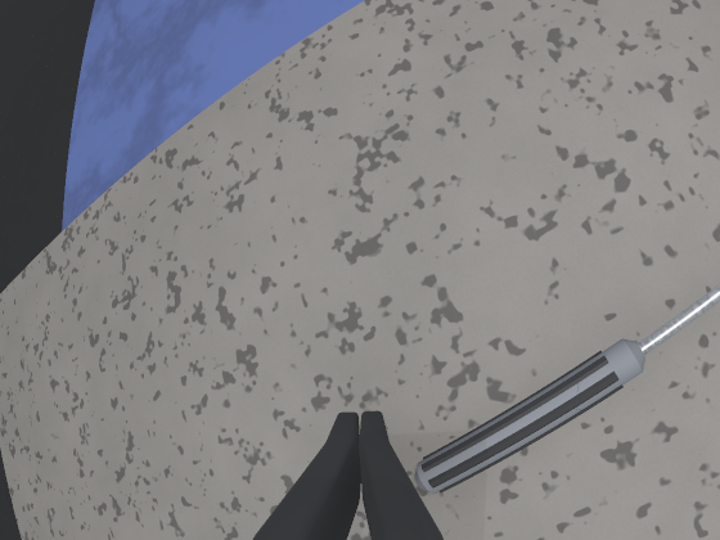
Relative to the camera, is the screwdriver near <557, 400> nearer than pixel <118, 382>?
(A) No
(B) Yes
Answer: (B) Yes
Relative to the camera, is pixel <82, 4> nearer than pixel <437, 10>?
(A) Yes
(B) No
Answer: (B) No
Relative to the camera, is pixel <207, 208> nearer than pixel <377, 386>?
(A) Yes
(B) No
Answer: (B) No
Guess how far pixel <238, 367> is from the lens.
(A) 0.12 m
(B) 0.20 m
(C) 0.34 m
Answer: (B) 0.20 m
Give me the depth of pixel <391, 221>.
(A) 0.12 m
(B) 0.18 m
Answer: (B) 0.18 m
